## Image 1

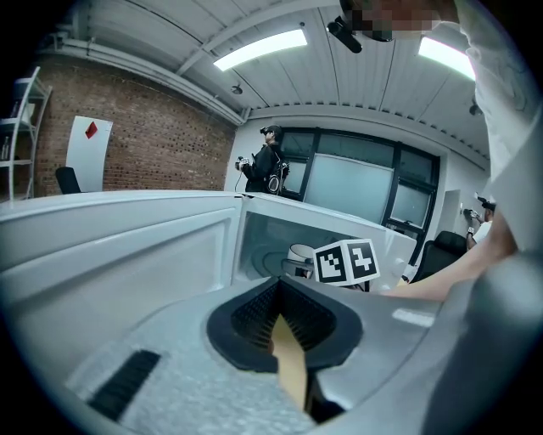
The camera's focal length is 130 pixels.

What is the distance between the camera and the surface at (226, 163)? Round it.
~10 feet
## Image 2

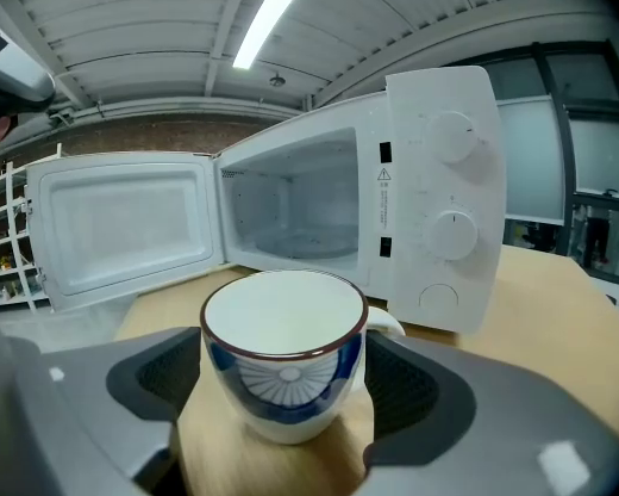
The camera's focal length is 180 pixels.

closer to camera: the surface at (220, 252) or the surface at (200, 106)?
The surface at (220, 252)
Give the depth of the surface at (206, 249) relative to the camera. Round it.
~1 foot
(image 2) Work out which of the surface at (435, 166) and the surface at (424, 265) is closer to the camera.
The surface at (435, 166)
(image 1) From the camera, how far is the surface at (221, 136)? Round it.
~9 feet
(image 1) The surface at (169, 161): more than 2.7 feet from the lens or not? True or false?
True
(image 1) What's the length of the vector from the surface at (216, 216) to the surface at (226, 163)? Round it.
~11 feet
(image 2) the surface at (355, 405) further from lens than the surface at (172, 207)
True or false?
False
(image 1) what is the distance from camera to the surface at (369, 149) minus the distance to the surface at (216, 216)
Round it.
~6 feet
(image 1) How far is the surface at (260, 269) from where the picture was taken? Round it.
~1 foot
